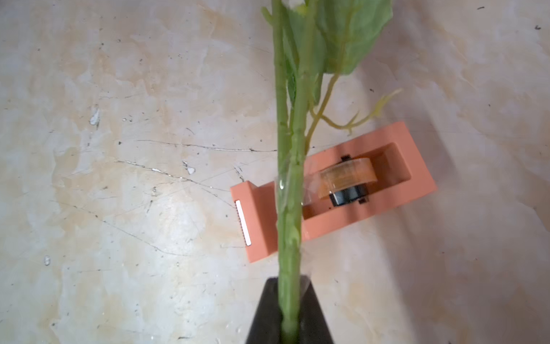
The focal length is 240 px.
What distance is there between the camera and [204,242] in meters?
0.207

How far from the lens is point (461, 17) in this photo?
214mm

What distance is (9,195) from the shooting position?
247 mm

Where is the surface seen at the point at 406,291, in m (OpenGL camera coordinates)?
(0.096, -0.081, -0.176)

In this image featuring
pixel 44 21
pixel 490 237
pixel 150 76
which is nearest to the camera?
pixel 490 237

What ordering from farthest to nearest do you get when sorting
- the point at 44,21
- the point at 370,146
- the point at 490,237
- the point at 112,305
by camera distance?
the point at 44,21
the point at 112,305
the point at 490,237
the point at 370,146

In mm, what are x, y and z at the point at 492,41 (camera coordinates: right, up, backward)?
(197, 110, -205)

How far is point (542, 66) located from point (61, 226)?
445 mm

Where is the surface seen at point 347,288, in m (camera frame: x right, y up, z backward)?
(0.055, -0.081, -0.182)

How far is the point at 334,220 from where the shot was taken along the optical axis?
0.458 feet

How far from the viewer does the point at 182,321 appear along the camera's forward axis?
19.7 cm

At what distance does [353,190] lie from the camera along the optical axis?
0.456 ft

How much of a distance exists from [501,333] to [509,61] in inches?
8.00

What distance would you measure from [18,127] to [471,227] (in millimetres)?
432

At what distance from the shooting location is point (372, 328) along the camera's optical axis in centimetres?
17.4

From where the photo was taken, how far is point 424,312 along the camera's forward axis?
6.74 inches

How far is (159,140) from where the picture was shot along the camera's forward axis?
23.4 centimetres

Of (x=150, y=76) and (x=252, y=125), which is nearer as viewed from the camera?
(x=252, y=125)

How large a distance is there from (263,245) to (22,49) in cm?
36.3

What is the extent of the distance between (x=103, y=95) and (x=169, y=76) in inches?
2.86

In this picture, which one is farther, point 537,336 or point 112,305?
point 112,305

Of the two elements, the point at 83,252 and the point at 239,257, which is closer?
the point at 239,257

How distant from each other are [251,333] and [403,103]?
0.671 ft
